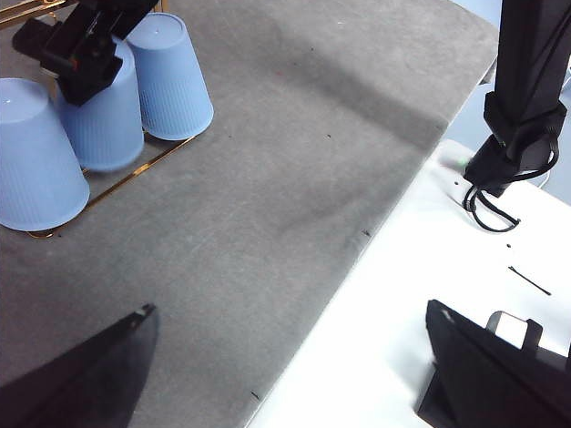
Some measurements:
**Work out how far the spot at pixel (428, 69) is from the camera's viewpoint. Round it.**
0.71 m.

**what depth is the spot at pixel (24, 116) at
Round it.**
0.31 m.

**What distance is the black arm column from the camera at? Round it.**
0.43 m.

